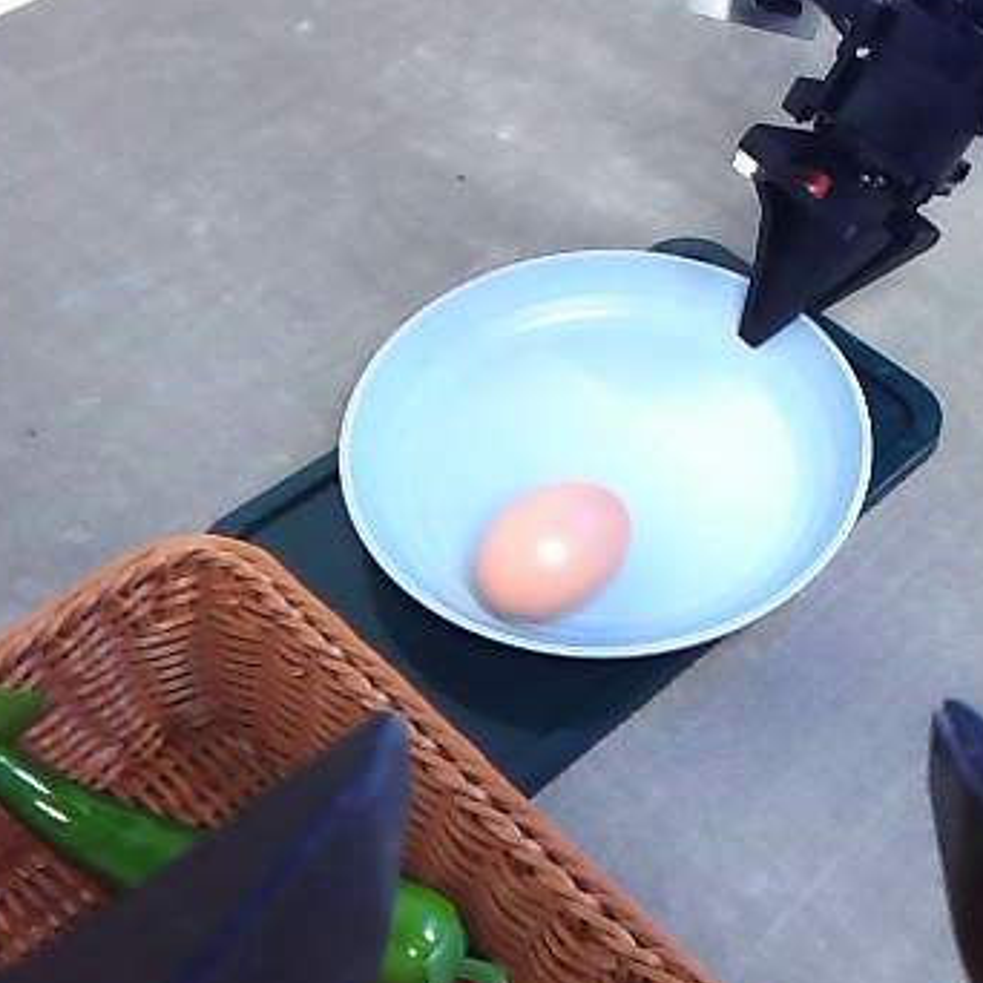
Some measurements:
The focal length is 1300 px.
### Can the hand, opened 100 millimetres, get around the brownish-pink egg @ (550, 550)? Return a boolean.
true

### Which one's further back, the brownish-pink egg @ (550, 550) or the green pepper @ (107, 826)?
the brownish-pink egg

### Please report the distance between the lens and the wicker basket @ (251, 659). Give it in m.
roughly 0.425 metres

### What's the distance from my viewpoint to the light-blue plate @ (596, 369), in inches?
roughly 22.0 inches

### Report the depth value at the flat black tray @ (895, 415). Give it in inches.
roughly 21.6 inches

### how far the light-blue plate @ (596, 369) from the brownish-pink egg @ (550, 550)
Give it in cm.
roughly 12.4 centimetres

